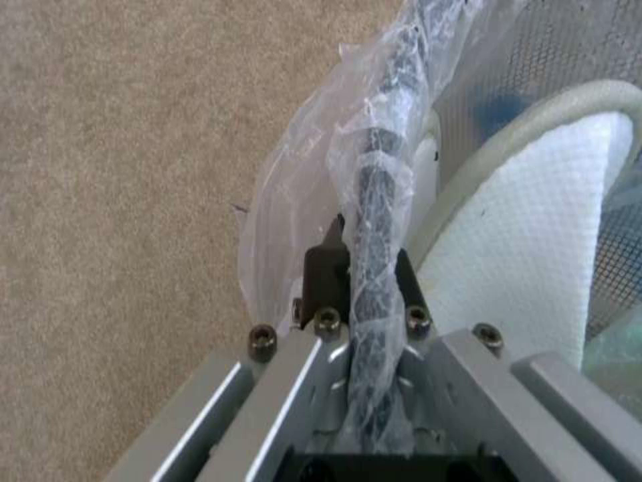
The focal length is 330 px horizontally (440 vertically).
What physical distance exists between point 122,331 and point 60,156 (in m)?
0.155

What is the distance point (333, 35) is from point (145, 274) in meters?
0.306

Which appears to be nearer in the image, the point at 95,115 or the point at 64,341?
the point at 64,341

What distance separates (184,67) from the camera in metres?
0.383

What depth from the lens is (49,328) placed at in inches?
12.04

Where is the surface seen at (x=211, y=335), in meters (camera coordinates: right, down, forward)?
(-0.106, 0.067, 0.325)

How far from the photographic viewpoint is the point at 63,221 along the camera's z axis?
327mm

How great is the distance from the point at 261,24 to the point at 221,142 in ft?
0.436

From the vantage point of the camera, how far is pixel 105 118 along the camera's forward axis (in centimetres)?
35.5

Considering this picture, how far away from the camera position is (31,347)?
300 millimetres

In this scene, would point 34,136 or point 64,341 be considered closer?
point 64,341

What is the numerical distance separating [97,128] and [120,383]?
0.203 m

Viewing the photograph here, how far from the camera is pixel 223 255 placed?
0.343m

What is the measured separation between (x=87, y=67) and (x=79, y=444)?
295mm

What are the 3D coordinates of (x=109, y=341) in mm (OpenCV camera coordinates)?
(-199, 69, 311)

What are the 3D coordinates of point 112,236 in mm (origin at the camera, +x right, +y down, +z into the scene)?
(-209, -6, 331)

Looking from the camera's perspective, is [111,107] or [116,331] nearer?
[116,331]

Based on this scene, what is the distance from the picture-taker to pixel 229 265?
0.342 metres

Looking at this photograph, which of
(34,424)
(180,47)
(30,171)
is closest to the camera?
(34,424)

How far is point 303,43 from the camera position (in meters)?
0.411

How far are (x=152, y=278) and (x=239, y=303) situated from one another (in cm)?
8.8

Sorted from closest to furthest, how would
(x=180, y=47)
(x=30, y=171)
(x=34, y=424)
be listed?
1. (x=34, y=424)
2. (x=30, y=171)
3. (x=180, y=47)

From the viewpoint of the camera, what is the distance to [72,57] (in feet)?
1.193
